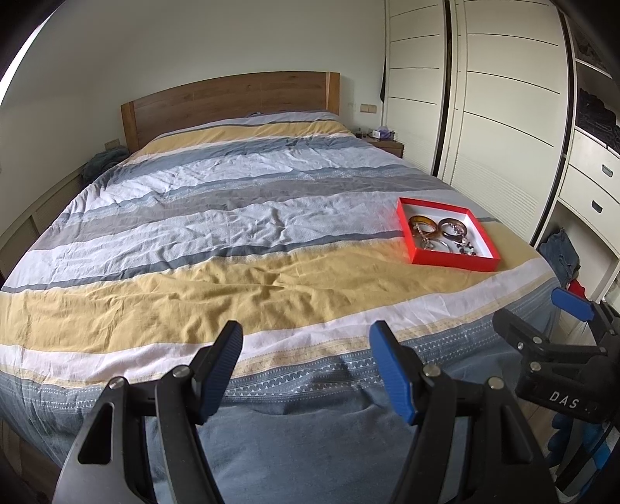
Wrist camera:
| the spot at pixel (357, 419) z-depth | 19.6 cm |
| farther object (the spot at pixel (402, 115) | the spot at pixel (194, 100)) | the spot at pixel (402, 115) |
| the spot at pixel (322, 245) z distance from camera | 44.5 cm |
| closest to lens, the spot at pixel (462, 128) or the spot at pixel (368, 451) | the spot at pixel (368, 451) |
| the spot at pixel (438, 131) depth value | 133.7 cm |
